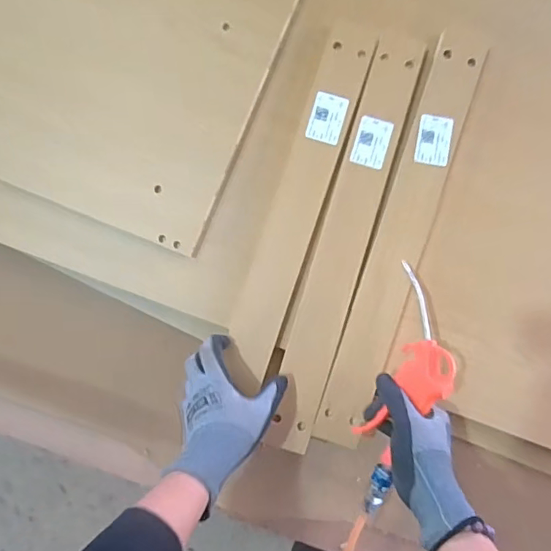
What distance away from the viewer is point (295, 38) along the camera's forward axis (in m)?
0.641

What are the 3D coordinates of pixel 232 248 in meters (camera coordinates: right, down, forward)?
(-0.054, -0.034, 0.641)

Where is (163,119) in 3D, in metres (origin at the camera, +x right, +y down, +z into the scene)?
(-0.139, -0.193, 0.629)

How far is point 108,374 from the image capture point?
716 mm

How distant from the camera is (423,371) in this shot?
0.553 m

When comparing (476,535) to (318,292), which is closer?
(476,535)

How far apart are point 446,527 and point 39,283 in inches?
23.06

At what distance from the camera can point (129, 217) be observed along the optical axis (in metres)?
0.634

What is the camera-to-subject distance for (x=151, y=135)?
62.8 centimetres

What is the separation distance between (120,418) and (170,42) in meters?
0.505

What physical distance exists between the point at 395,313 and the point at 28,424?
0.539 meters

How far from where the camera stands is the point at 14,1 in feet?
2.033

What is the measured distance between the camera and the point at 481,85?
0.638m

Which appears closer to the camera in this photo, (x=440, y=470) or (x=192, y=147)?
(x=440, y=470)

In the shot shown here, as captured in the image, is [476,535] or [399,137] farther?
[399,137]

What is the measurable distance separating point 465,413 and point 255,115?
0.461 m

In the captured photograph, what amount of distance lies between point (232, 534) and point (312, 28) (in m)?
1.121

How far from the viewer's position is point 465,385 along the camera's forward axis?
0.642m

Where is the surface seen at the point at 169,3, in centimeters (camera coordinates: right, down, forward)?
(-13.1, -33.7, 62.8)

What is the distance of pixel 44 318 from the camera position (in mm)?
714

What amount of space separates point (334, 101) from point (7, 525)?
4.127 feet
